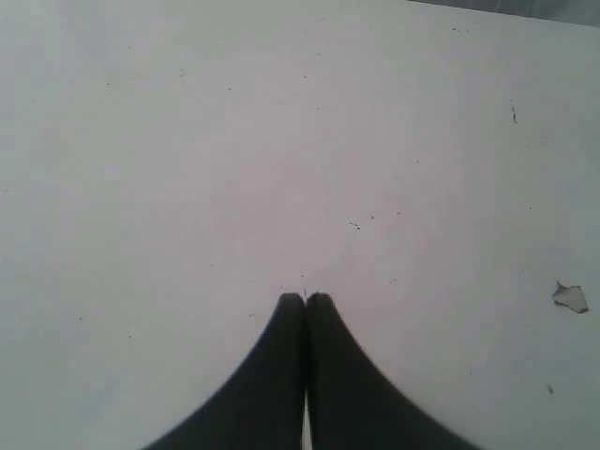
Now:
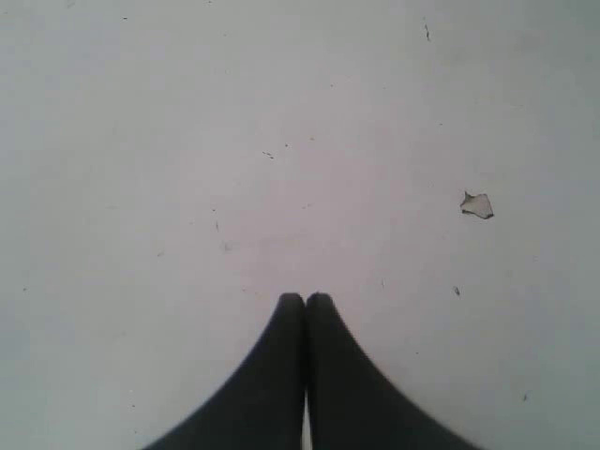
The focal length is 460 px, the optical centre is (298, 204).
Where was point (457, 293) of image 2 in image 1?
[551, 392]
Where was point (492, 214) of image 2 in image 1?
[587, 308]
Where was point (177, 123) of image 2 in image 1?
[271, 189]
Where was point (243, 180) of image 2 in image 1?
[330, 249]
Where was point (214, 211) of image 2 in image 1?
[302, 277]
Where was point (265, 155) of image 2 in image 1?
[352, 225]
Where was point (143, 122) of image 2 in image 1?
[241, 186]
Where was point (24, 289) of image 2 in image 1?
[130, 336]
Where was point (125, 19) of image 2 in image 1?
[228, 90]
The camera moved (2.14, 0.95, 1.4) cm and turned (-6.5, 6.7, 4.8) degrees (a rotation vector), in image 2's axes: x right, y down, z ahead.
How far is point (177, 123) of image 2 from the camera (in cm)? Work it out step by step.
In image 1: (271, 189)
Lens distortion: small
With the camera's turn undone = (271, 189) rotated by (6.5, -6.7, -4.8) degrees = (212, 140)
Parallax in x = 212 - 177 = 35 px
Pixels from centre = 212 - 298 = -86 px
Depth = (focal length * move right - pixels from centre * move ahead) / parallax = (460 * 2.14 - (-86) * 1.4) / 35 = (984.4 - (-120.4)) / 35 = 1104.8 / 35 = 31.6 cm
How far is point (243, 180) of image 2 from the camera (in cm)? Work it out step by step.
In image 1: (330, 249)
Lens distortion: small
With the camera's turn undone = (330, 249) rotated by (6.5, -6.7, -4.8) degrees = (278, 196)
Parallax in x = 278 - 243 = 35 px
Pixels from centre = 278 - 298 = -20 px
Depth = (focal length * move right - pixels from centre * move ahead) / parallax = (460 * 2.14 - (-20) * 1.4) / 35 = (984.4 - (-28)) / 35 = 1012.4 / 35 = 28.9 cm
